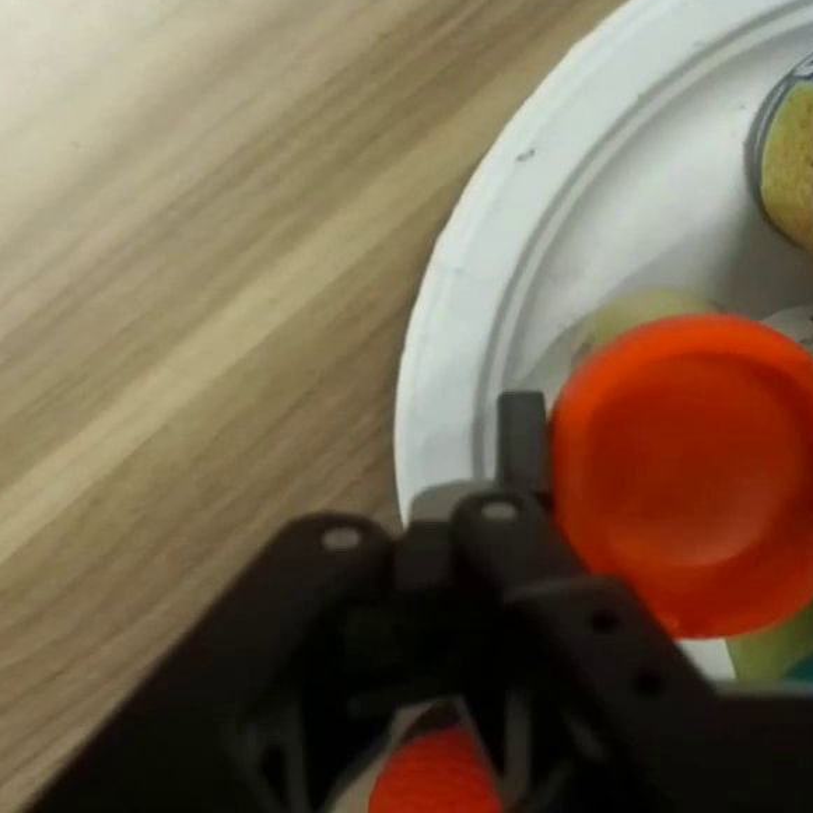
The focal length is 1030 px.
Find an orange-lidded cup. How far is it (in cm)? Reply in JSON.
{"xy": [707, 476], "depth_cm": 16.0}
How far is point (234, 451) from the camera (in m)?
0.230
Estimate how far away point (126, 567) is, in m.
0.235
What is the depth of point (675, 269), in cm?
22.5
